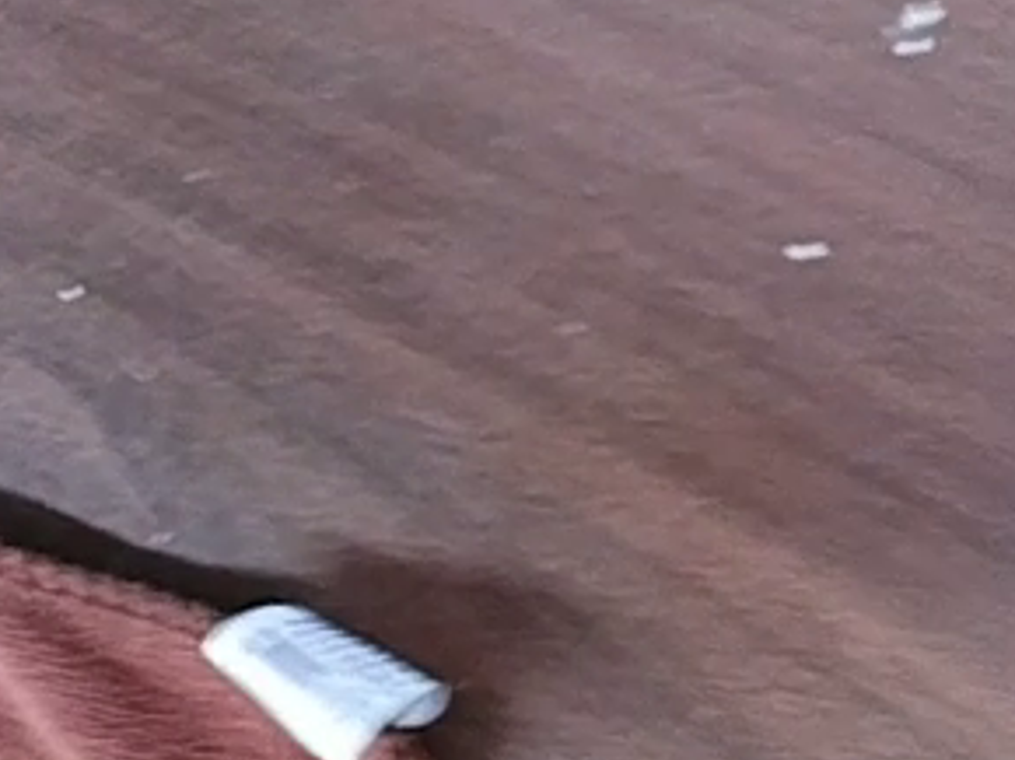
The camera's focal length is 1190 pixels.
Q: Tell me the width of the white tag at pixel 320,681 in the real world. In millimeters, please. Number only.
A: 15
Q: Checking: how far is the white tag at pixel 320,681 from my camera right now? In millimeters, please. Number only.
A: 153
